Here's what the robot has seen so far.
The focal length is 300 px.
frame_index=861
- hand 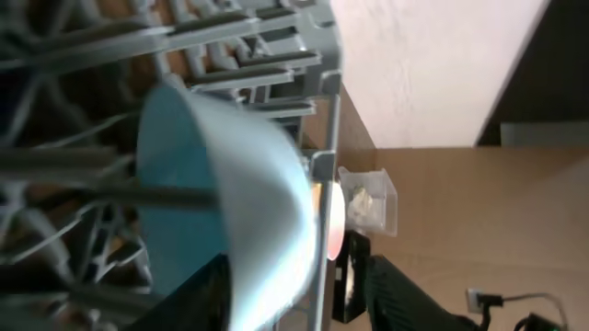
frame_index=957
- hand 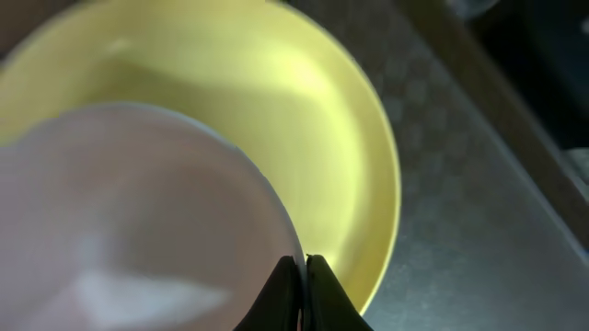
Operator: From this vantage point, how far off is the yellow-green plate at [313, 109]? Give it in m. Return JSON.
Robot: {"estimate_m": 0.153}
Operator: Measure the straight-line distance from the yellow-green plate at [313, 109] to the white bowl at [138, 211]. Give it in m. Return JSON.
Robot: {"estimate_m": 0.094}
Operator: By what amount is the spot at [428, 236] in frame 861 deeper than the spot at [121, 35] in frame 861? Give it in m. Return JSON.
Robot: {"estimate_m": 0.935}
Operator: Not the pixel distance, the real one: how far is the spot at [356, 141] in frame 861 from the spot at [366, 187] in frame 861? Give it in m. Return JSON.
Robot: {"estimate_m": 0.171}
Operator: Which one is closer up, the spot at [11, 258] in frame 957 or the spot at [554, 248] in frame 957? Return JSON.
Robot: {"estimate": "spot at [11, 258] in frame 957"}
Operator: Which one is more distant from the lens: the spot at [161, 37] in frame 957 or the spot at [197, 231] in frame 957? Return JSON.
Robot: {"estimate": "spot at [161, 37] in frame 957"}
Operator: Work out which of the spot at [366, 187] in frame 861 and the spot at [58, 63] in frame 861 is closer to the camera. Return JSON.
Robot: {"estimate": "spot at [58, 63] in frame 861"}
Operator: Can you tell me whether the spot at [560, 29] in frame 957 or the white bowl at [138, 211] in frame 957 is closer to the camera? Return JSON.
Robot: {"estimate": "white bowl at [138, 211] in frame 957"}
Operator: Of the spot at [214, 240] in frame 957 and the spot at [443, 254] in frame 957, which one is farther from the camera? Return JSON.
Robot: {"estimate": "spot at [443, 254] in frame 957"}
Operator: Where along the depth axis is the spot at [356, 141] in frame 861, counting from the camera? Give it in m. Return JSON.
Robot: {"estimate_m": 0.872}
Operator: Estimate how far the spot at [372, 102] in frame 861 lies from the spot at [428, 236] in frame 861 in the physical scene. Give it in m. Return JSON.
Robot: {"estimate_m": 0.570}
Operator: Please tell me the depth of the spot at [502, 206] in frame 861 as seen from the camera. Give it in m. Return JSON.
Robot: {"estimate_m": 1.021}
